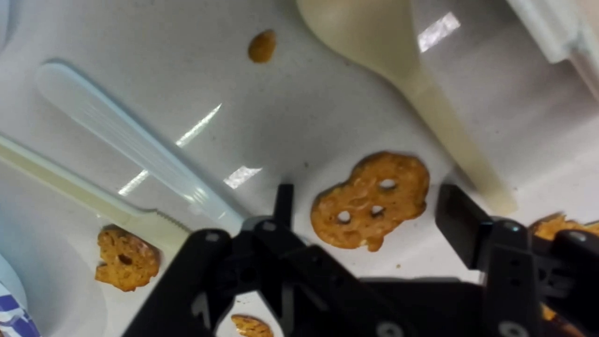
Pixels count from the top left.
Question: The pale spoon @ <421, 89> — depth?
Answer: About 136 millimeters

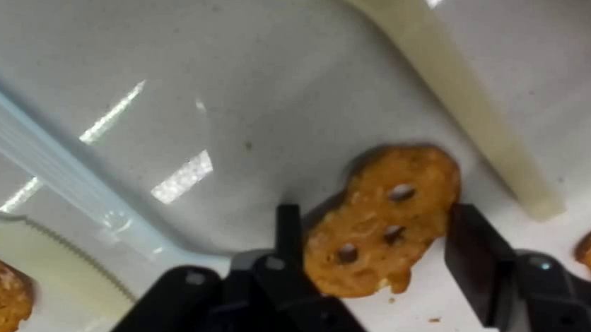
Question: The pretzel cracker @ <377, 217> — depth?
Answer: About 161 millimeters

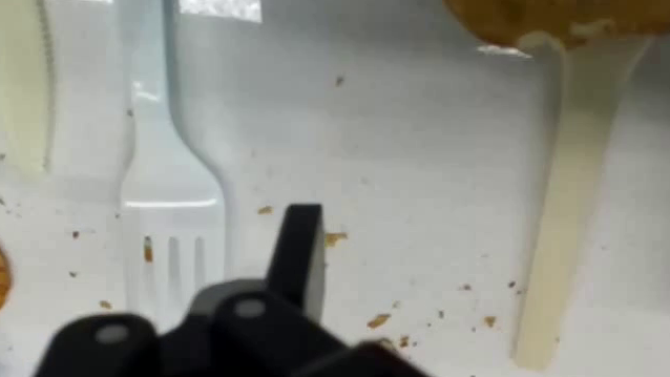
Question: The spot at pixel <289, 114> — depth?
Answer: About 191 millimeters

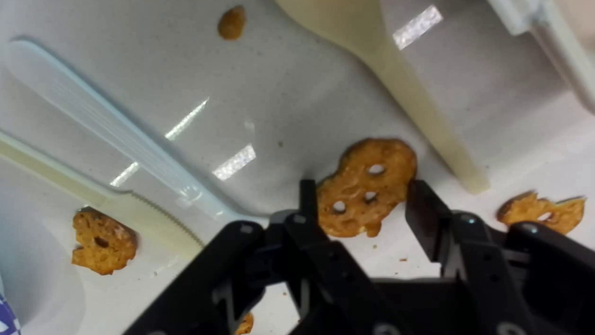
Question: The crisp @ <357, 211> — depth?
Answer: About 172 millimeters

